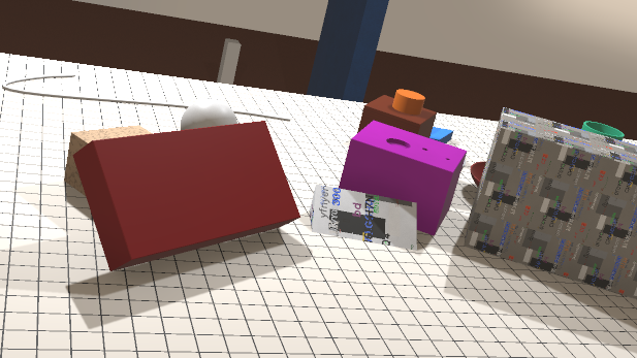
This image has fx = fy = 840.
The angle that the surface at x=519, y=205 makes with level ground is 90°.
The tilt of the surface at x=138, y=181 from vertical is 45°.
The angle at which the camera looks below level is 21°.
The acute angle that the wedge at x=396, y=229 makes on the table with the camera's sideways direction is 4°.
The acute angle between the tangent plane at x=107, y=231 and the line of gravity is 0°.
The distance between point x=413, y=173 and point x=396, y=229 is 5.7 cm.
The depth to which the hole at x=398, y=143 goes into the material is 0.4 cm.
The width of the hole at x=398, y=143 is 2.4 cm.
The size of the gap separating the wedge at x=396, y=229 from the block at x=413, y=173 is 0.4 cm.
